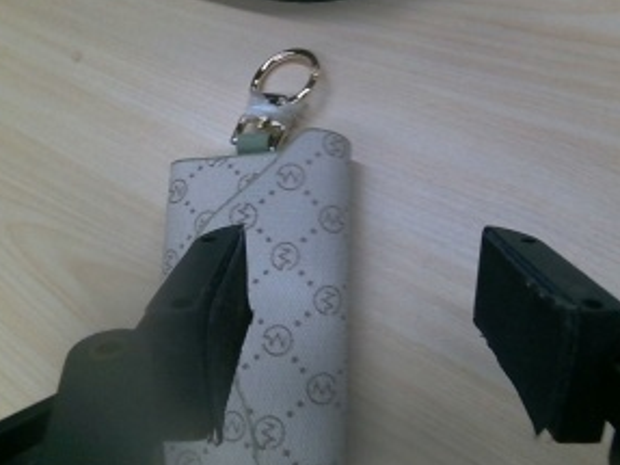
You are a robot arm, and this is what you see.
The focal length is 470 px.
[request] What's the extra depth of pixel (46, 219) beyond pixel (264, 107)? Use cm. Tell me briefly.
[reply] Looks like 3.1 centimeters.
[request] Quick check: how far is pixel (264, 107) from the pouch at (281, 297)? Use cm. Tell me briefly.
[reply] Estimated: 7.1 centimeters.
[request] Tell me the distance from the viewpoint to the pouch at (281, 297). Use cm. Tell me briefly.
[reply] Around 13.7 centimeters.
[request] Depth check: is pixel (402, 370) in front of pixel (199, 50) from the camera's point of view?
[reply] Yep.
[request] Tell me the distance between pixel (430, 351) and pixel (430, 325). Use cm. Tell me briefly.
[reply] Around 0.8 centimeters.
